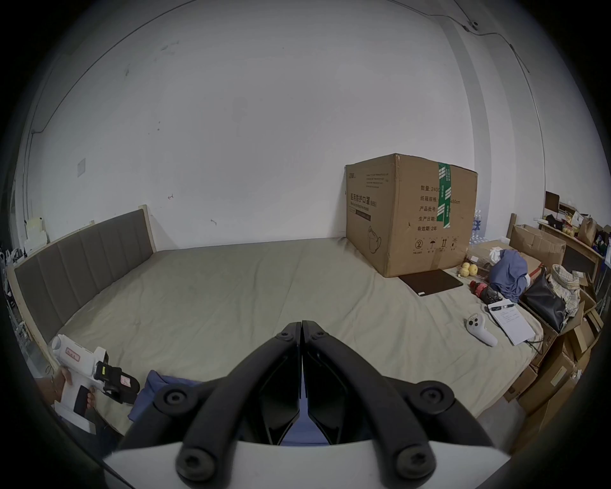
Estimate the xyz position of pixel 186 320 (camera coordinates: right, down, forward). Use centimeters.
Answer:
(-38.6, 24.3, 47.0)

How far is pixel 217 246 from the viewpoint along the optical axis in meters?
1.147

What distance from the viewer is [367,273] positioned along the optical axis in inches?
29.41

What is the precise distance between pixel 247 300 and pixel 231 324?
0.410ft

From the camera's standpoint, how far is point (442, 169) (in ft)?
1.848

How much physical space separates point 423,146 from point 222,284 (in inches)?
64.06

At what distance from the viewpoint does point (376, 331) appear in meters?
0.433

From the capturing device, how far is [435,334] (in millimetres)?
383

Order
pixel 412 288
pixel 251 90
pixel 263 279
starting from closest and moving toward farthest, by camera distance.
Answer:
pixel 412 288 → pixel 263 279 → pixel 251 90

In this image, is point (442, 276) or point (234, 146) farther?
point (234, 146)

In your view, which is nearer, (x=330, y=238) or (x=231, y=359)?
(x=231, y=359)

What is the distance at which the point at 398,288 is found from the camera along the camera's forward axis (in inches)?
24.35

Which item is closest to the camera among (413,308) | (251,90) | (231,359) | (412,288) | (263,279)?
(231,359)

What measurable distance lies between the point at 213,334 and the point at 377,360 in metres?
0.436

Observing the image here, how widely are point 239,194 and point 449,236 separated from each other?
1.223 metres

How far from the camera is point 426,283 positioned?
0.624 m

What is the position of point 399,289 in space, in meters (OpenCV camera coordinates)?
(0.354, 0.169, 0.610)

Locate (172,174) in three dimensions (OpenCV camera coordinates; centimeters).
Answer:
(-94.6, -49.7, 99.4)

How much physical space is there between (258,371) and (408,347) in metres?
0.466

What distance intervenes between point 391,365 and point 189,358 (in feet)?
1.611

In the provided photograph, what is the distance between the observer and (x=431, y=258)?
0.696 m

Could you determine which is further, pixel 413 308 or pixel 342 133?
pixel 342 133

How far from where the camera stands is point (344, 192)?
1179 millimetres
